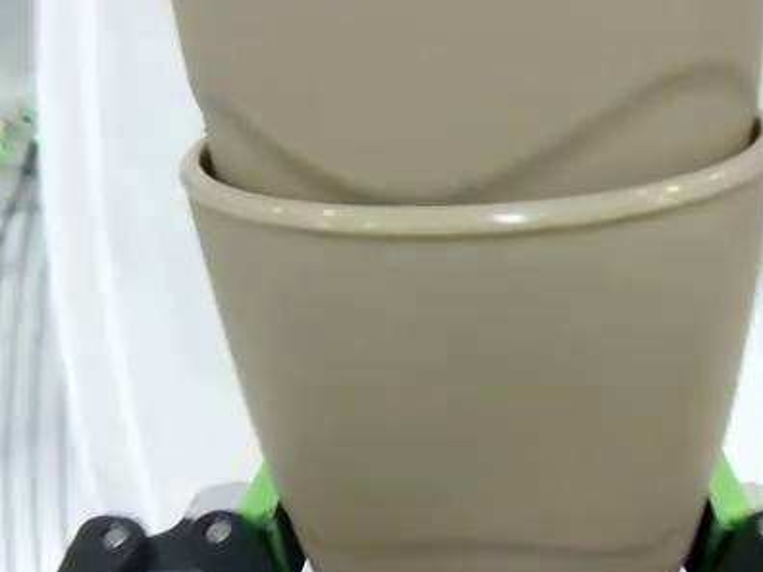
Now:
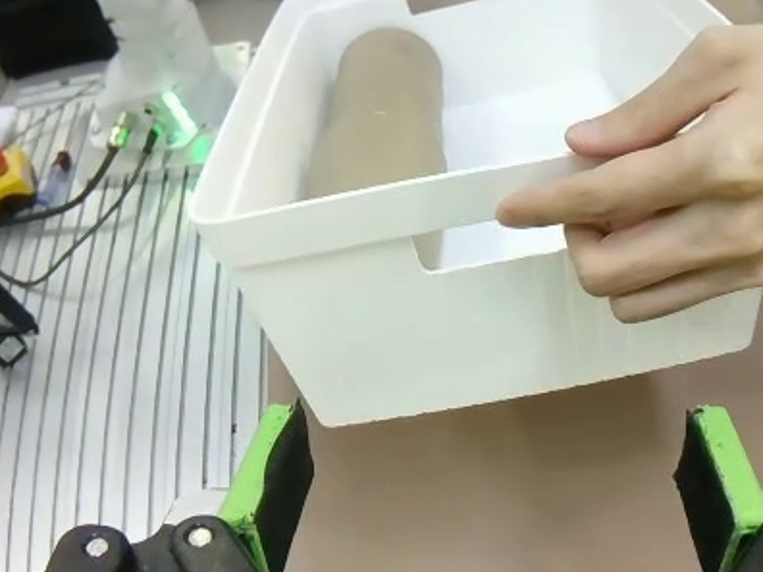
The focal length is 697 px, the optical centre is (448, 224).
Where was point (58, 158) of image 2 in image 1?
out of view
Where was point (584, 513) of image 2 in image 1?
out of view
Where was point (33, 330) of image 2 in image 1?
out of view
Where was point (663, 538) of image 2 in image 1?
out of view
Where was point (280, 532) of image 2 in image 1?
on the gripper
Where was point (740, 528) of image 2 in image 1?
on the gripper
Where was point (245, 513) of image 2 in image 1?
on the gripper
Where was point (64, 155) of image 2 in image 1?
out of view
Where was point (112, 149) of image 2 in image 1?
out of view
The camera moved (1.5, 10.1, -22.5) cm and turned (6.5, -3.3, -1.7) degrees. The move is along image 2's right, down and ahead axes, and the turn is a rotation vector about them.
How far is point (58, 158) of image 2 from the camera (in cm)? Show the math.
In image 1: out of view, so can't triangulate
Depth by eye ~ 89.5 cm
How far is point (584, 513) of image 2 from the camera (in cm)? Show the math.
In image 1: out of view, so can't triangulate
Depth by eye ~ 48.8 cm
